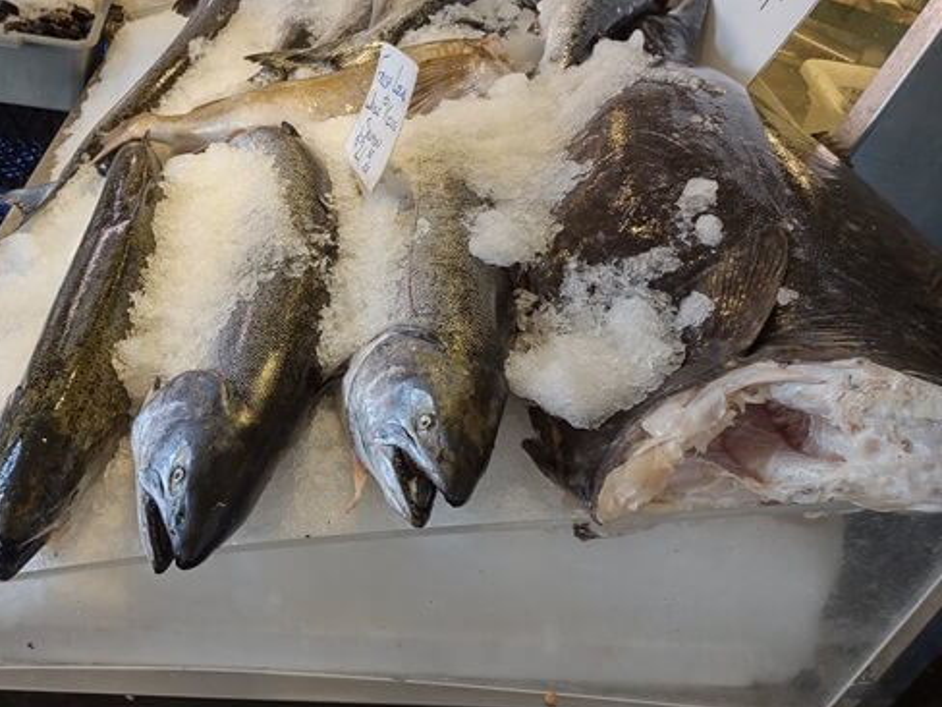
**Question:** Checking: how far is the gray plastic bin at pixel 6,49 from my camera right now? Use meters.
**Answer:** 3.026m.

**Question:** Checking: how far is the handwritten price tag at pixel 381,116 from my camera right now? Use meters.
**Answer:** 2.256m.

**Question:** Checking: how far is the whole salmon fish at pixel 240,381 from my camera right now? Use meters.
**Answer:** 1.998m.

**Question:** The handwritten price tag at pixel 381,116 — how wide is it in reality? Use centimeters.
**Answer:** 6.7cm.

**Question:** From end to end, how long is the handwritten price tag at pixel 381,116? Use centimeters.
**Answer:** 21.4cm.

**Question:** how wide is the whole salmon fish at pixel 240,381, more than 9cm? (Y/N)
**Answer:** Y.

